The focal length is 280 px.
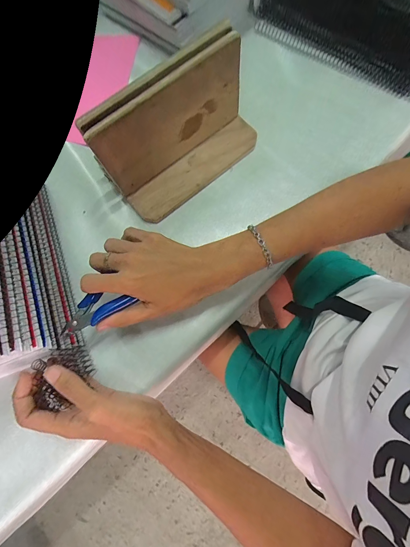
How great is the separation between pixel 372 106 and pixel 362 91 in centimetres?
2.9

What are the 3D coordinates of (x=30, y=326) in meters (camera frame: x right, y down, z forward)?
(-0.163, 0.049, 0.258)

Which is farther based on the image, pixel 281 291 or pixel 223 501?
pixel 281 291

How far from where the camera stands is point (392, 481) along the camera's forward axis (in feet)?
0.62

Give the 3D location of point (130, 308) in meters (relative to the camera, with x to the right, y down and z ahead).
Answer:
(-0.078, 0.036, 0.287)

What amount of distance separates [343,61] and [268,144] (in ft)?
0.56

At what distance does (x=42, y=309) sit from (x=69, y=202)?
0.552ft

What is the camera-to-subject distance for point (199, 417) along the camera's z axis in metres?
1.04

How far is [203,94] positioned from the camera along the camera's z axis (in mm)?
320

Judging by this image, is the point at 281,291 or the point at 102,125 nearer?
the point at 102,125

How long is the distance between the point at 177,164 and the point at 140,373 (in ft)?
0.89

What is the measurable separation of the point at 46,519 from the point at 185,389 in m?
0.62

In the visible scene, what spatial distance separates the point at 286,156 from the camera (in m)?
0.38

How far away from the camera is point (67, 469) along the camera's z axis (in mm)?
310

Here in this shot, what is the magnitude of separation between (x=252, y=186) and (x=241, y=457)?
100.8 cm

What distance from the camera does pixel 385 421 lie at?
0.705 ft

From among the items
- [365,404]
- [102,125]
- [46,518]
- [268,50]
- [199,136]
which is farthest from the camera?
[46,518]

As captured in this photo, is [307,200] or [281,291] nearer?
[307,200]

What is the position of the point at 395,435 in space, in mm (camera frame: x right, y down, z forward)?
(140, 119, 202)

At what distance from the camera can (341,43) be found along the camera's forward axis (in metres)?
0.41

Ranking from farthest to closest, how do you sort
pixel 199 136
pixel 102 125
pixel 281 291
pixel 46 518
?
pixel 46 518, pixel 281 291, pixel 199 136, pixel 102 125

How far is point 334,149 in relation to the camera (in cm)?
37.4

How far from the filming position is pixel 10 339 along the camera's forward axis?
23.4 cm
